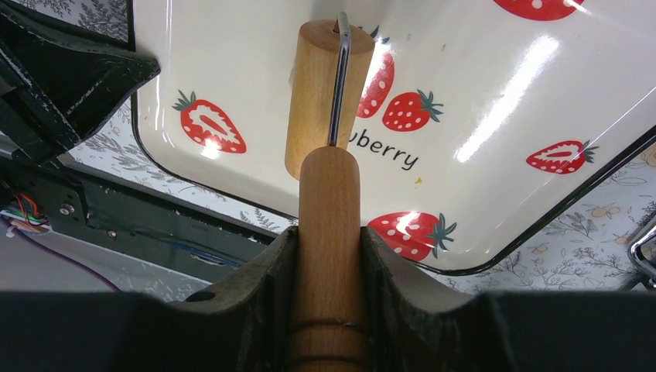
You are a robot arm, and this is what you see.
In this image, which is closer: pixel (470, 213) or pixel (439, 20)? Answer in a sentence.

Pixel (439, 20) is the nearer one.

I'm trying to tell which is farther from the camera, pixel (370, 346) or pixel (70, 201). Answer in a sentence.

Pixel (70, 201) lies farther out.

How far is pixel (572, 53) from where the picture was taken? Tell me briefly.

About 0.209 meters from the camera.

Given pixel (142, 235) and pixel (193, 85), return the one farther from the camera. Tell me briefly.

Looks like pixel (142, 235).

